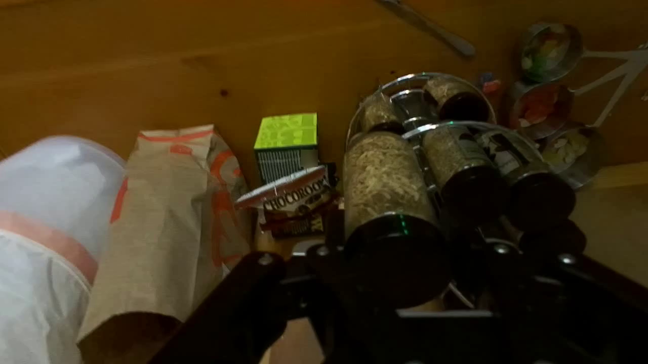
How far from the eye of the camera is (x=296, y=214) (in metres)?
0.41

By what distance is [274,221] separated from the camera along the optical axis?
0.42 metres

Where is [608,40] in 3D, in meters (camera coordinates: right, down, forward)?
(0.319, -0.164, 0.421)

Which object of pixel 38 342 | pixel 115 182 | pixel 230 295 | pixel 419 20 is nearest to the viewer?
pixel 230 295

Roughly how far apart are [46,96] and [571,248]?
588mm

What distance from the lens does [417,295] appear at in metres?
0.14

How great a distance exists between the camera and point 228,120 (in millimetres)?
479

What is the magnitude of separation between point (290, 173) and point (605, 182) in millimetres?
419

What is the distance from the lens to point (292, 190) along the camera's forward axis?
1.259 feet

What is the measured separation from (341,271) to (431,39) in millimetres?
388

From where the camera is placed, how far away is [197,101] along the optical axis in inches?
18.39

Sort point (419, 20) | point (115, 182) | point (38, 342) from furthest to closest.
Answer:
1. point (115, 182)
2. point (419, 20)
3. point (38, 342)

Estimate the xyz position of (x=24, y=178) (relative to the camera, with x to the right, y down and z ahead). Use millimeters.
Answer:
(-342, -7, 421)

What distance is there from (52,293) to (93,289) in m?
0.08

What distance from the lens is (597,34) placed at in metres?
0.42

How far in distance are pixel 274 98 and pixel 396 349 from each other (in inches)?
16.62

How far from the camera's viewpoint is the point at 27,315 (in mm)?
301

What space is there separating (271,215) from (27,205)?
24.6 cm

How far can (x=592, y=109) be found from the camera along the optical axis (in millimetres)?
448

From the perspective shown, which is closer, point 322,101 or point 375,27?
point 375,27

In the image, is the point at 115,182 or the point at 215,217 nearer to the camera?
the point at 215,217

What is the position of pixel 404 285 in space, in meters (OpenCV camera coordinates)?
(0.030, 0.039, 0.142)

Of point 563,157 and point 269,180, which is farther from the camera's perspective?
point 563,157
